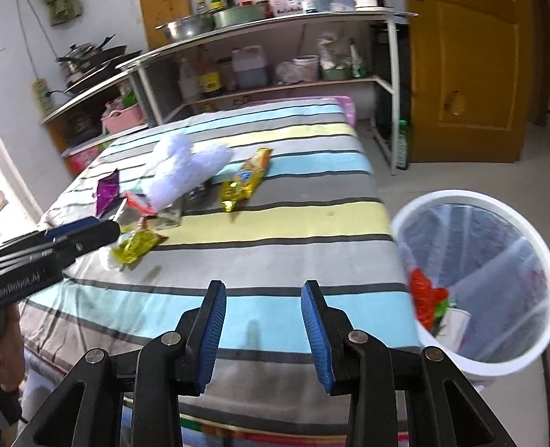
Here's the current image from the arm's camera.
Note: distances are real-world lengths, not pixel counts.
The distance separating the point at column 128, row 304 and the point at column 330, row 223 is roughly 197 millimetres.
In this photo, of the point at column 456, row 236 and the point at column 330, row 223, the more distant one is the point at column 456, row 236.
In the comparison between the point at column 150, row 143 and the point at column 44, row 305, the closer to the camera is the point at column 44, row 305.
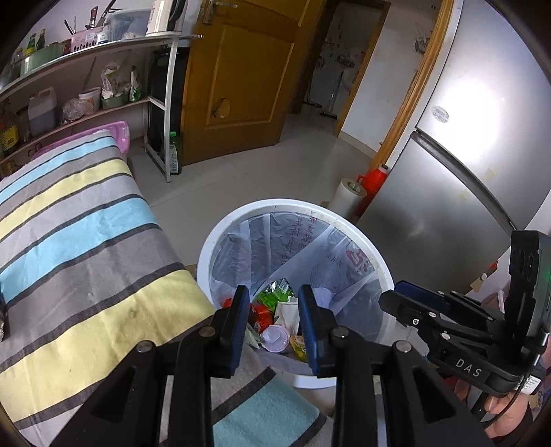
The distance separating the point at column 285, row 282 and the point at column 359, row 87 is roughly 2373 millimetres.
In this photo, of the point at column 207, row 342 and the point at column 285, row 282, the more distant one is the point at column 285, row 282.
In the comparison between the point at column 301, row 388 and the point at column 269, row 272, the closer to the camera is the point at column 301, row 388.
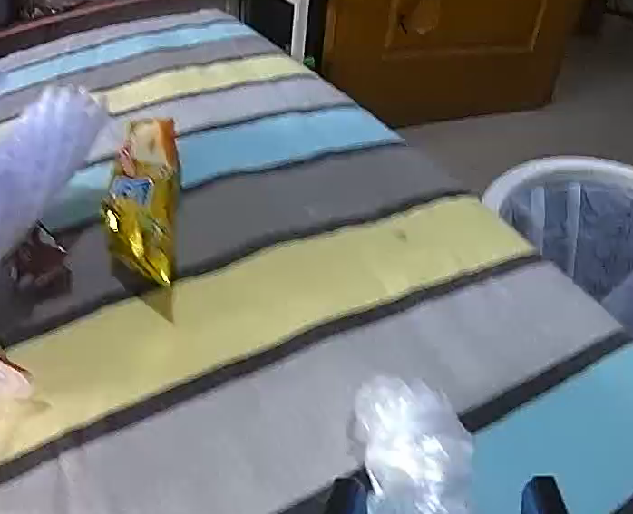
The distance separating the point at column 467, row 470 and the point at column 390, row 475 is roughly 16 millimetres.
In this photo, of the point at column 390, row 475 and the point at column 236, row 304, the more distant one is the point at column 236, row 304.
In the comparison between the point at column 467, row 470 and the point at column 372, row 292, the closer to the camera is the point at column 467, row 470.
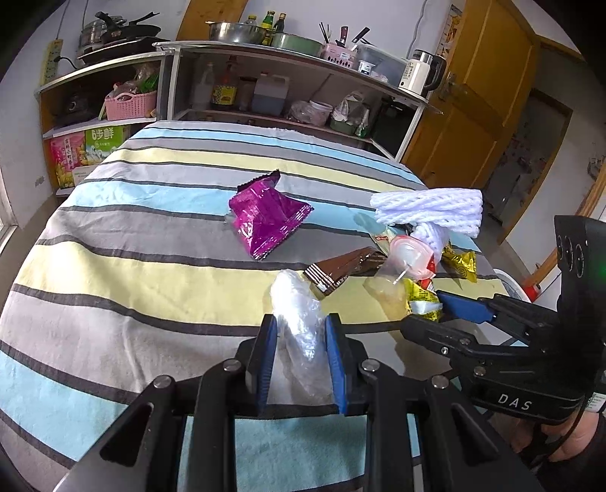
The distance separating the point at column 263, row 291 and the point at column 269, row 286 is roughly 6 millimetres.
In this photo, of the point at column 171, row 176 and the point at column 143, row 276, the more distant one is the point at column 171, row 176.
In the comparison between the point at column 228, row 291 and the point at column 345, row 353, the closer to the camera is the point at column 345, row 353.
